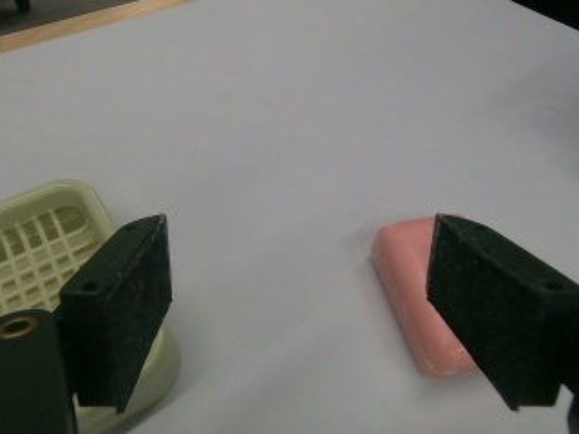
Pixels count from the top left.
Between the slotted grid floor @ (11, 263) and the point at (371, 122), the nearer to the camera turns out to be the slotted grid floor @ (11, 263).
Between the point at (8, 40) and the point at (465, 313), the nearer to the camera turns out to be the point at (465, 313).
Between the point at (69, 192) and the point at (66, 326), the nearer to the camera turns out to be the point at (66, 326).
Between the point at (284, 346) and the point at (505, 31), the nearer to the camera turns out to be the point at (284, 346).
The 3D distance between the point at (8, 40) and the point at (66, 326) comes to 16 inches.
